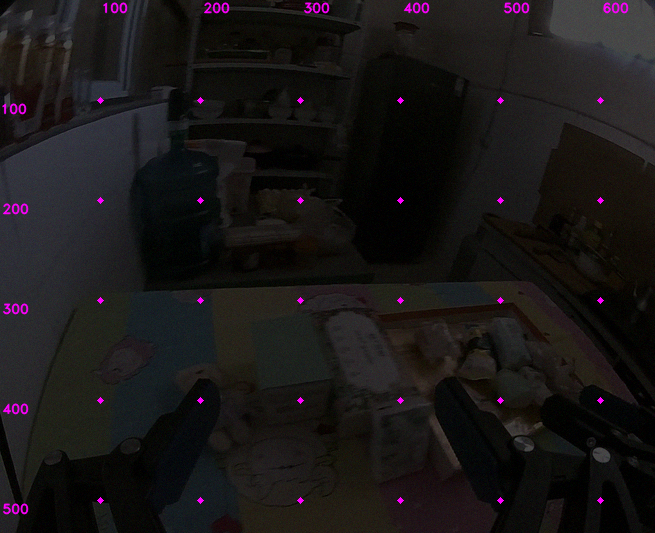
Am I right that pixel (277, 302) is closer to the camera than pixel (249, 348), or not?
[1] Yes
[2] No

[2]

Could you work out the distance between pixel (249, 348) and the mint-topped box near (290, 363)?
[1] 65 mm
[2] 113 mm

[2]

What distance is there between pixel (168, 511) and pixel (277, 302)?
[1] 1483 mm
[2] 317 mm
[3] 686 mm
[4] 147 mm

[2]

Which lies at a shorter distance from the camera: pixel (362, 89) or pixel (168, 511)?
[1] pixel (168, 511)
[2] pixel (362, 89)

[1]

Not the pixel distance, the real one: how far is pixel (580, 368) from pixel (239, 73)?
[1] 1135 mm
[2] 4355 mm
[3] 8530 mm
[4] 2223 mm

[4]

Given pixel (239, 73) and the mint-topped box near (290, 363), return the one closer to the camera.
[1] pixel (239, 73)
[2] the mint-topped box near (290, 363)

[2]

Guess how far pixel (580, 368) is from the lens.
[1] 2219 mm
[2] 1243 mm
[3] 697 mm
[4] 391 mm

[4]

